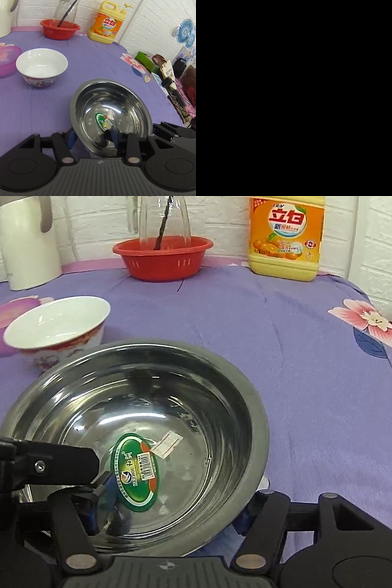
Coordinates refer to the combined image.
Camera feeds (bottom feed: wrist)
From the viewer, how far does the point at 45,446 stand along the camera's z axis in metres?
0.08

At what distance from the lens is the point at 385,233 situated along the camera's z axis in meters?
0.50

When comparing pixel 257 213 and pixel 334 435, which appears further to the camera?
pixel 257 213

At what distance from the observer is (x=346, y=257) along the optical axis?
0.56m

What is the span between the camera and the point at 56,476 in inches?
3.32

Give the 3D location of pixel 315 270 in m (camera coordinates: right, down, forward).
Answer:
(0.234, -0.235, 0.495)

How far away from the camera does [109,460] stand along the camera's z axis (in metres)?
0.15

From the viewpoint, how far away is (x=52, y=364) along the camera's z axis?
239 millimetres

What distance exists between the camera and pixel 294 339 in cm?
32.1

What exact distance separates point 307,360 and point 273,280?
264 mm

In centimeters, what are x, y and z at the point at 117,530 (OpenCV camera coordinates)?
(-3.7, 6.7, 12.5)

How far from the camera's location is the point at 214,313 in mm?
370

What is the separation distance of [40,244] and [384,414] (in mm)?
643

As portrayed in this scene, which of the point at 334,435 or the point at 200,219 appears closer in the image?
the point at 334,435

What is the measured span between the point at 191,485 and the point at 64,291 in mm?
463

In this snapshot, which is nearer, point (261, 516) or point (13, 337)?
point (261, 516)

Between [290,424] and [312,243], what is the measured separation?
1.350 feet
